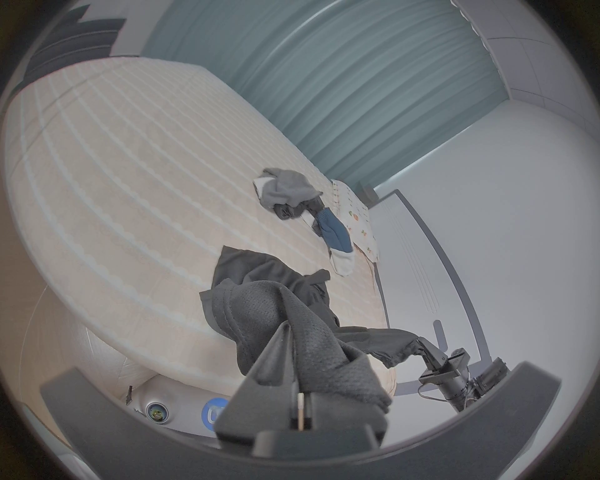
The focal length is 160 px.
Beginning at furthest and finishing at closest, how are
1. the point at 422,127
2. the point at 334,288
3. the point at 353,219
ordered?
the point at 422,127 → the point at 353,219 → the point at 334,288

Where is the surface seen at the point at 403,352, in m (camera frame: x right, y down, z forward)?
(0.182, 0.197, 0.215)

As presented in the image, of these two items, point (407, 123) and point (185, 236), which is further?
point (407, 123)

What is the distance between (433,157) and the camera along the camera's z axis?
1200 millimetres

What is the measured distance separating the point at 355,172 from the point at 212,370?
1886 millimetres

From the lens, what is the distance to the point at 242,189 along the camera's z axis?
0.483 meters

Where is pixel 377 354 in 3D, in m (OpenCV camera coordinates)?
(0.136, 0.199, 0.227)

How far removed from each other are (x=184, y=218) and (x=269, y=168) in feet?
1.347

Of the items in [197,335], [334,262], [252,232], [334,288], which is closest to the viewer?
[197,335]

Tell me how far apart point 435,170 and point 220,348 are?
71.07 inches

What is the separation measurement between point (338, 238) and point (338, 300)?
246 millimetres

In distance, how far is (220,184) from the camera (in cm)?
41.8

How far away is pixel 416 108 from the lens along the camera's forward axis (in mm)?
1038

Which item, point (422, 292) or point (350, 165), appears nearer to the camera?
point (422, 292)

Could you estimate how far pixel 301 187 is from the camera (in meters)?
0.557

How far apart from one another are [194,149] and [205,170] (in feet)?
0.295

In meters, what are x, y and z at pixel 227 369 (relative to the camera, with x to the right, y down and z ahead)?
(-0.124, 0.225, 0.220)

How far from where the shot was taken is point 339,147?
144.8 centimetres

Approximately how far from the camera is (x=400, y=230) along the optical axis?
106.1 centimetres

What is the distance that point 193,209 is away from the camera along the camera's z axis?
1.068 feet

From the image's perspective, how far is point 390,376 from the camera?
0.521 metres

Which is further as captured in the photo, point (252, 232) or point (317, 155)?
point (317, 155)

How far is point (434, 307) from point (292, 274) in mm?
745
